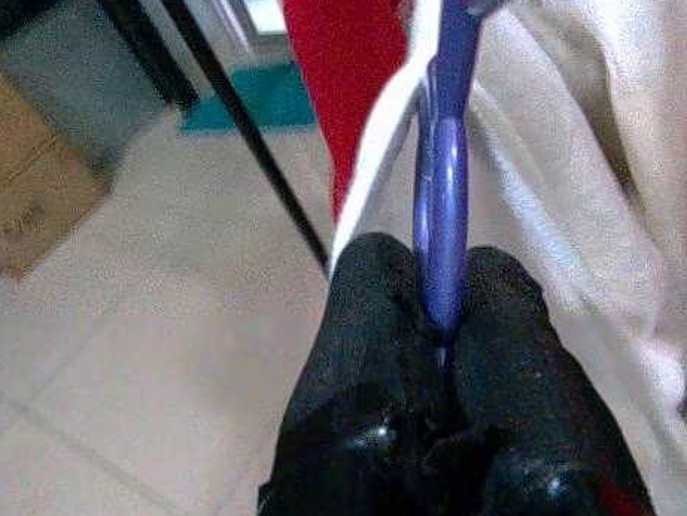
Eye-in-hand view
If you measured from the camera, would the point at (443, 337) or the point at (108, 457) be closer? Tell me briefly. That's the point at (443, 337).
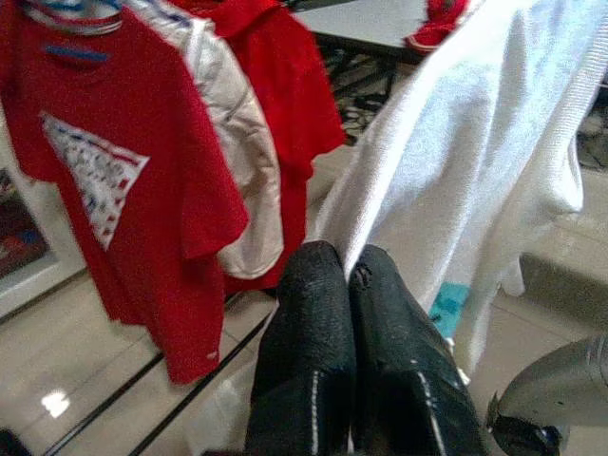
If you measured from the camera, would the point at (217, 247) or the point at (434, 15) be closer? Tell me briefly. That's the point at (217, 247).
